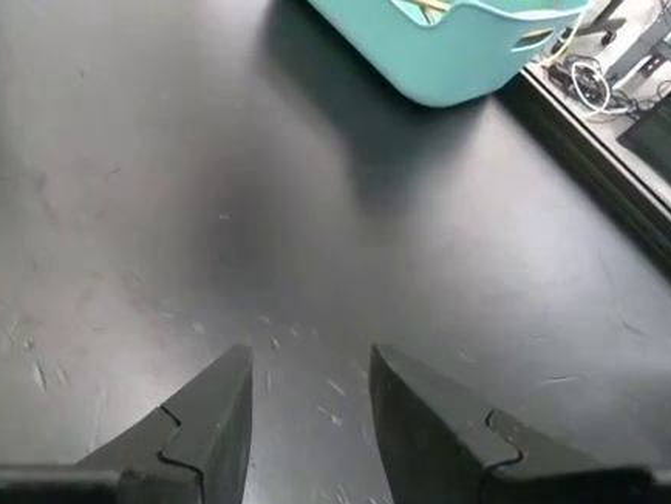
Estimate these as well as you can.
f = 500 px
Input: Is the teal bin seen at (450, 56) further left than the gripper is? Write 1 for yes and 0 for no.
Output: 0
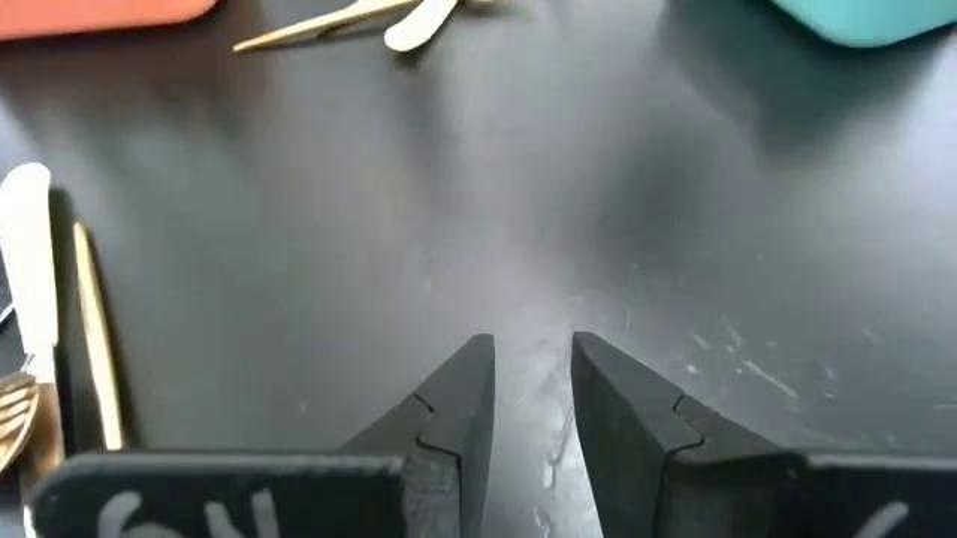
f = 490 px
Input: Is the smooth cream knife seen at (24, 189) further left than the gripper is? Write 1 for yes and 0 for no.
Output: 1
